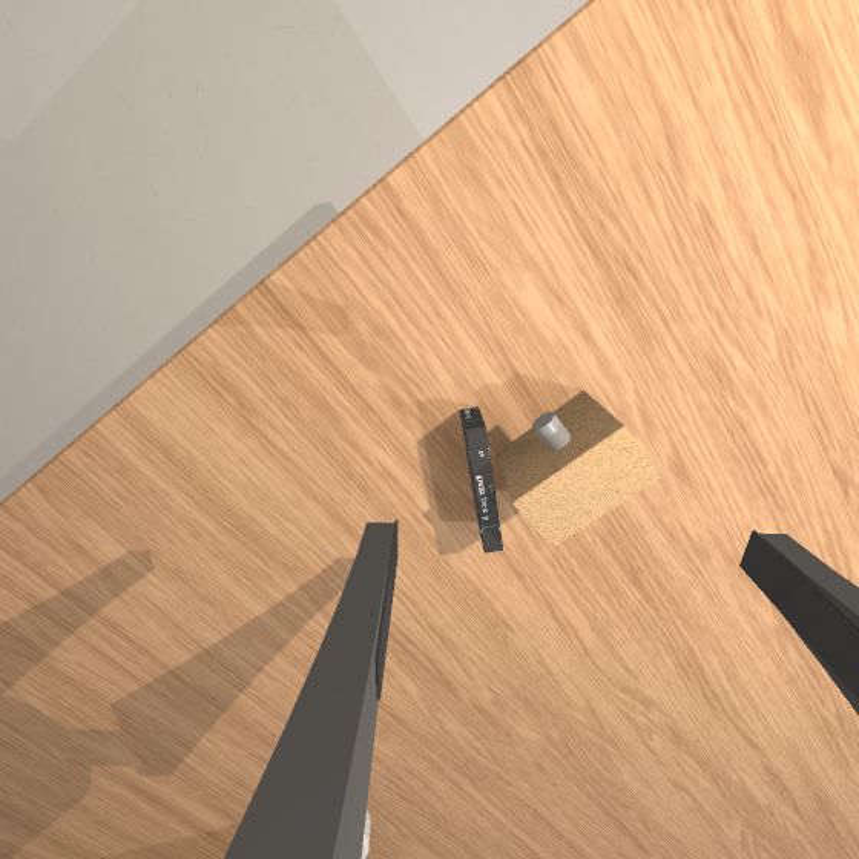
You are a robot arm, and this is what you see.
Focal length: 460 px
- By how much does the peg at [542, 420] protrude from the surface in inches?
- 0.6 inches.
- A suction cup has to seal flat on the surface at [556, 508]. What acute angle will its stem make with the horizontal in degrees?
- 90°.
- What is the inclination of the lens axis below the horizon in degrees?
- 68°.
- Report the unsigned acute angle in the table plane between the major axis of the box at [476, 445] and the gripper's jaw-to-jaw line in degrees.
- 79°.
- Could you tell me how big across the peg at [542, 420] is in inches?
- 0.5 inches.
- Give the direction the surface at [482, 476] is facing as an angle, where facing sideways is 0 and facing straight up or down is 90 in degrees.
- 90°.
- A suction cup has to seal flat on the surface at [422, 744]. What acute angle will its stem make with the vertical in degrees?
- 0°.
